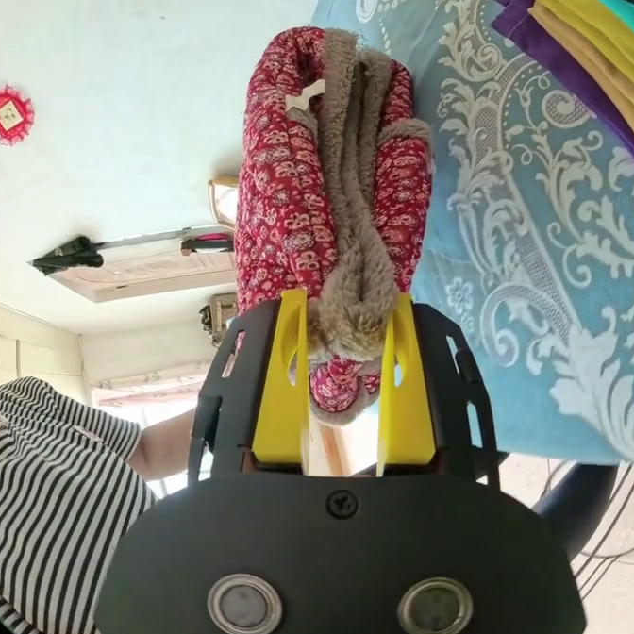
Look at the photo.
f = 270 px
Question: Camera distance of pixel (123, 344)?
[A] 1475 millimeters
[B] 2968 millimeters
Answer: [B]

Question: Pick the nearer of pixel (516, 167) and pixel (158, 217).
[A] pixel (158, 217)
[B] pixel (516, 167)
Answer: [B]

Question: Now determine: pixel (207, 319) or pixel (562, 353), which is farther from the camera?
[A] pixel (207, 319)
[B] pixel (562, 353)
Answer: [A]

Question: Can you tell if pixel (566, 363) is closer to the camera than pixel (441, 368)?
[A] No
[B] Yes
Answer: [A]

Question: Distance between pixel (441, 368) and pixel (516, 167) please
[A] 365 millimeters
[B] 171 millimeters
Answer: [B]

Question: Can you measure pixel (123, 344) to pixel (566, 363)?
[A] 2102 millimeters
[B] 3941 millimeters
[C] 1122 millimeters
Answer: [B]

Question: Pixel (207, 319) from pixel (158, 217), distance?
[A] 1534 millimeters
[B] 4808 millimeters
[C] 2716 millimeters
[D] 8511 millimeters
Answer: [A]

